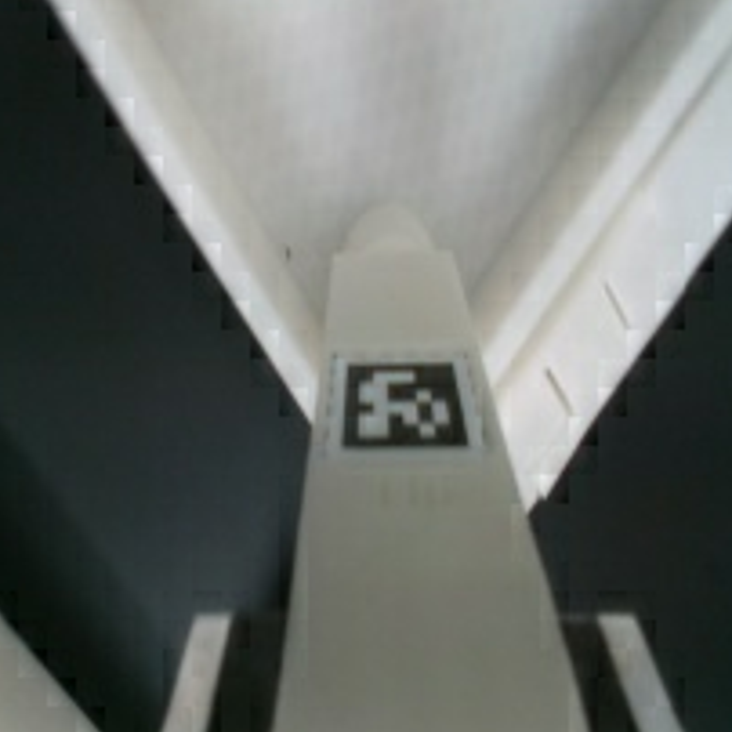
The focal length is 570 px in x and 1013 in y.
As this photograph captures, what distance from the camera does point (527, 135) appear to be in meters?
0.170

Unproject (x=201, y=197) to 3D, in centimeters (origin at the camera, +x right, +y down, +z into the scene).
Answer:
(-4.2, -2.4, 14.6)

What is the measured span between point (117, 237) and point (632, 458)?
0.172m

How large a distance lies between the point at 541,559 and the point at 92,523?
0.154 m

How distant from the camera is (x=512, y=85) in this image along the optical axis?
6.57 inches

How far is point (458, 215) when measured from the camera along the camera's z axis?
0.571 ft

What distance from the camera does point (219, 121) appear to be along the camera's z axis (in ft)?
0.548

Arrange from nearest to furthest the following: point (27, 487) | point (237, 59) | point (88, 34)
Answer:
point (88, 34)
point (237, 59)
point (27, 487)

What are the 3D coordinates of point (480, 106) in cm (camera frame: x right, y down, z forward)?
(3.4, -4.3, 16.8)

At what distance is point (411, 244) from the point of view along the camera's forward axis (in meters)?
0.167

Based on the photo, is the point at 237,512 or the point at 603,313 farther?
the point at 237,512

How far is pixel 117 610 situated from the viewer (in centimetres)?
20.2

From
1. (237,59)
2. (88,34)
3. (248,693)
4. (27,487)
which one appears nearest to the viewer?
(248,693)

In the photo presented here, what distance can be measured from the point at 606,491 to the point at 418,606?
152 mm

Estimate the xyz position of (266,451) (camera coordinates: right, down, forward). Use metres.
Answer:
(-0.033, 0.016, 0.191)

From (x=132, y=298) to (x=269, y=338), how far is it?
0.053m

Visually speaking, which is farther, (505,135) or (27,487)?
(27,487)

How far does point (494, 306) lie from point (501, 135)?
3.0 centimetres

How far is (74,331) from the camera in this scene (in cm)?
18.1

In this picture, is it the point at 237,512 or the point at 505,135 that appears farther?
the point at 237,512

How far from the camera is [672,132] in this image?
147mm

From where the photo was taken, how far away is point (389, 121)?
168mm

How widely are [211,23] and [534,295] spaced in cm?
9.9
